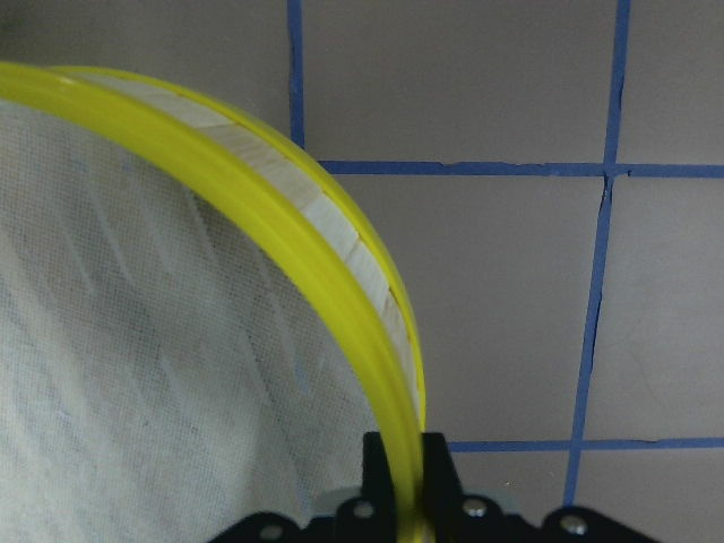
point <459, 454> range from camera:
458 millimetres
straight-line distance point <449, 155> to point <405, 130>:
38 millimetres
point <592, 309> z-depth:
428 millimetres
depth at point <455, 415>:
448 millimetres
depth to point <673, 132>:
396 millimetres
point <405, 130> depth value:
388 millimetres
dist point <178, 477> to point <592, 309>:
352 millimetres
